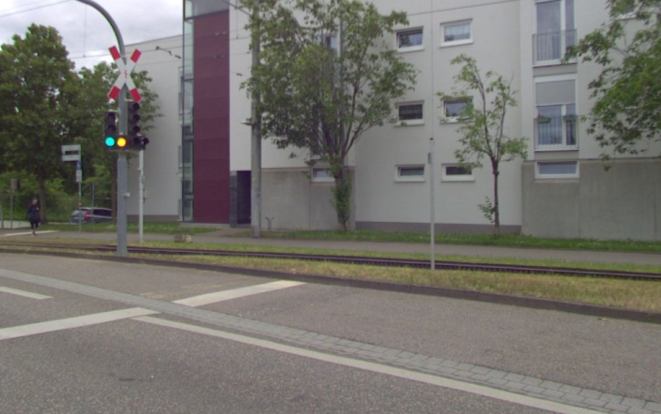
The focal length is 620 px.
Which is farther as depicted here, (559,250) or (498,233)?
(498,233)

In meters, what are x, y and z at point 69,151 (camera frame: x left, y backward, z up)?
(12.27, -27.92, 2.51)

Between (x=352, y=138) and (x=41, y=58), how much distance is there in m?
17.7

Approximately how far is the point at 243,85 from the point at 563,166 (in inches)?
514

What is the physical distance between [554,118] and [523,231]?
3783 mm

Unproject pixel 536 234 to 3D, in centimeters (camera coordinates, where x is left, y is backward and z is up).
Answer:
(-662, -2098, -82)

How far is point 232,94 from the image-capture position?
26.5 meters

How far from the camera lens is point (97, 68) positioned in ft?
97.3

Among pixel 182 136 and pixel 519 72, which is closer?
pixel 519 72

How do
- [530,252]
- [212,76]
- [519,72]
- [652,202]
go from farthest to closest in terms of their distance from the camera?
[212,76]
[519,72]
[652,202]
[530,252]

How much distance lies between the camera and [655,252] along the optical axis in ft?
55.5

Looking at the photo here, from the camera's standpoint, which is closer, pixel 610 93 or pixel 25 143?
pixel 610 93

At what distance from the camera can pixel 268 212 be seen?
25.6 m

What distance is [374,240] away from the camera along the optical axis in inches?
827

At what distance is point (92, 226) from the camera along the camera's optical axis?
3348cm

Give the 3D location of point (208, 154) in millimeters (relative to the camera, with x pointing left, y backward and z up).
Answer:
(5492, -27266, 2263)

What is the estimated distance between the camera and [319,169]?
81.2 feet

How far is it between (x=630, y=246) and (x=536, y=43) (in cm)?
715

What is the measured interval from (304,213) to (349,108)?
4827mm

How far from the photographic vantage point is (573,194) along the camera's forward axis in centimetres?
2045

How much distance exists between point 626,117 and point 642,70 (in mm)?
2200

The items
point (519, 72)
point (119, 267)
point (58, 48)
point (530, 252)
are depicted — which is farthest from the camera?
point (58, 48)

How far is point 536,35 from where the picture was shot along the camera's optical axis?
2092 cm
